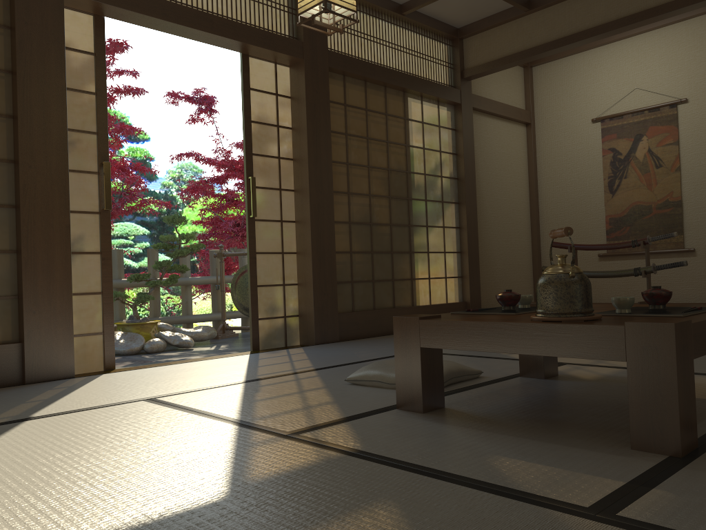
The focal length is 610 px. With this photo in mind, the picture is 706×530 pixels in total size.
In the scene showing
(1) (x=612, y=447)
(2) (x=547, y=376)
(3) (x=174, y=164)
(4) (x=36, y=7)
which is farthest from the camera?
(3) (x=174, y=164)

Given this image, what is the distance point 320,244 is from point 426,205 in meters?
1.48

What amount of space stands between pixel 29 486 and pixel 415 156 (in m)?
4.73

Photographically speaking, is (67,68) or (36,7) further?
(67,68)

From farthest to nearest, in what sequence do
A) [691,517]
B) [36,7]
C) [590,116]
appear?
[590,116]
[36,7]
[691,517]

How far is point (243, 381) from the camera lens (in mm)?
3108

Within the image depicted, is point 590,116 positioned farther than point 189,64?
No

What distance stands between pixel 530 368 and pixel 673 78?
15.1ft

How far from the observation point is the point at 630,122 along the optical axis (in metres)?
6.36

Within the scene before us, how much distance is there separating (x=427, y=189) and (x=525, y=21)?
181 cm

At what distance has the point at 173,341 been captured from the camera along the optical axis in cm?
570

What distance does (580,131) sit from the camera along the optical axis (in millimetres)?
6767

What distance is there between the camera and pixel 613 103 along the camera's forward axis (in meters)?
6.50

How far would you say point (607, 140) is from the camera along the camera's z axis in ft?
21.5

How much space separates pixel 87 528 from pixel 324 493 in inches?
20.1

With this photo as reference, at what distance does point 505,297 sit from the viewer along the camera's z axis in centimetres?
242

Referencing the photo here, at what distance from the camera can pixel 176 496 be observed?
4.76 ft

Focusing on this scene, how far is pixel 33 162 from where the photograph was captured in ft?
11.1

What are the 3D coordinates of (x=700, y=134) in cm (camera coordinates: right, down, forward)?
(335, -126, 590)

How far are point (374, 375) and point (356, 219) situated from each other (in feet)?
8.45

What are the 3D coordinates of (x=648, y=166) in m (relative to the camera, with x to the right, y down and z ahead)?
(3.01, -1.00, 6.23)

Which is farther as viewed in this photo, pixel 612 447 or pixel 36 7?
pixel 36 7

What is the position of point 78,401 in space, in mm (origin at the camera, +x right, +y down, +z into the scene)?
(-1220, 608, 2716)
